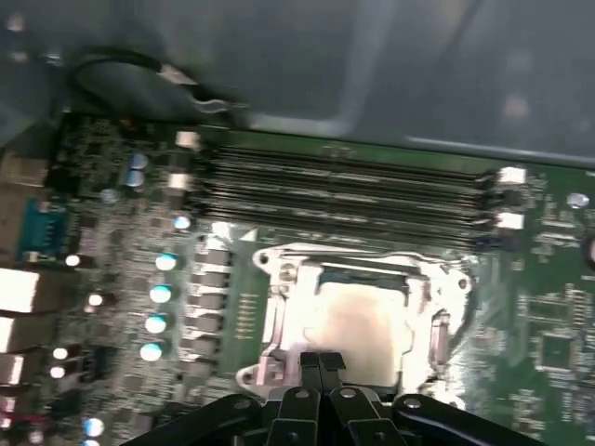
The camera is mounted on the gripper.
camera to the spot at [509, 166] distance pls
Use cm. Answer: 18.1 cm
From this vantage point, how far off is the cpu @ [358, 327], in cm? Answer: 16.7 cm
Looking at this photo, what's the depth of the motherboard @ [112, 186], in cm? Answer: 18.8 cm
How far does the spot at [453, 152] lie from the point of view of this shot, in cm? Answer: 18.3 cm
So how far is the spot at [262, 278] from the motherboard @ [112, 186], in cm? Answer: 9.1 cm
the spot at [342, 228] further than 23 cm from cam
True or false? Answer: False
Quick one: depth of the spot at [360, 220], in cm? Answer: 17.9 cm
